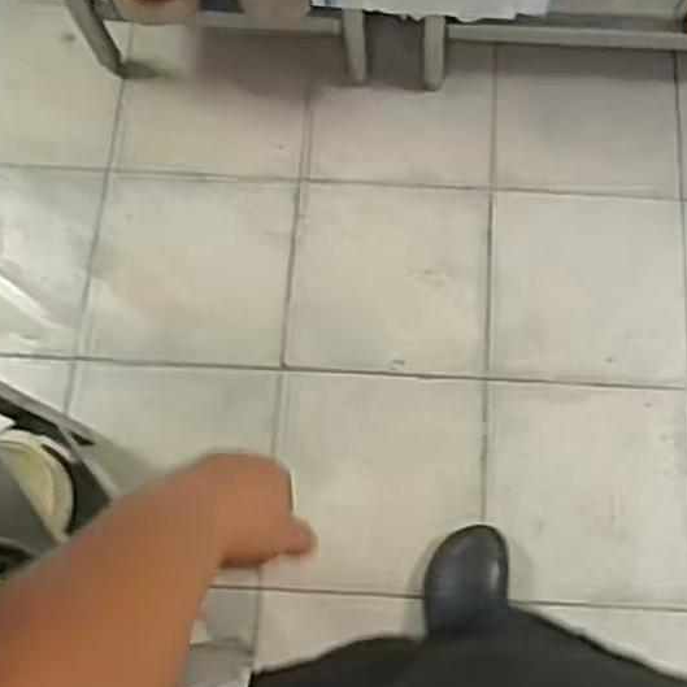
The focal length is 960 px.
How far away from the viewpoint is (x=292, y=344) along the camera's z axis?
1469 millimetres

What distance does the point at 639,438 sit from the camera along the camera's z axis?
4.519 feet

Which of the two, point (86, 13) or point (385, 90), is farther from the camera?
point (385, 90)

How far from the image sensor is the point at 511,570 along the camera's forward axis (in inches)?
54.47

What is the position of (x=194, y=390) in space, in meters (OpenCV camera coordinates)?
(-0.222, 0.067, 1.488)

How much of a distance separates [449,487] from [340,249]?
40.1 centimetres

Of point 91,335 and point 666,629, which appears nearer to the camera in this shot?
point 666,629

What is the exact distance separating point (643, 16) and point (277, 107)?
0.610 m

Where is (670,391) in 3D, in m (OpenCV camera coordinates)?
(0.476, 0.070, 1.382)

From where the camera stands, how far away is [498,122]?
160.5 centimetres

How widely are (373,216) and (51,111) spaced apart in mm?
556

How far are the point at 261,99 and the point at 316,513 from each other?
0.681 meters

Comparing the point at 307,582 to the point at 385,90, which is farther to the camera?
the point at 385,90

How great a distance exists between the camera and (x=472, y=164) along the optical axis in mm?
1556

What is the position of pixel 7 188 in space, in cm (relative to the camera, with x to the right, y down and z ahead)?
(-53.3, -24.9, 156.2)

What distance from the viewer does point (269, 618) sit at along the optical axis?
135.4 centimetres

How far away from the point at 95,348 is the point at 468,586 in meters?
0.650

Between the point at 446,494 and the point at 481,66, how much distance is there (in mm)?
724

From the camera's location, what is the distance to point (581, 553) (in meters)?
1.374

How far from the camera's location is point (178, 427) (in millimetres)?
1497

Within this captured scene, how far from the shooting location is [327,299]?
1498 millimetres
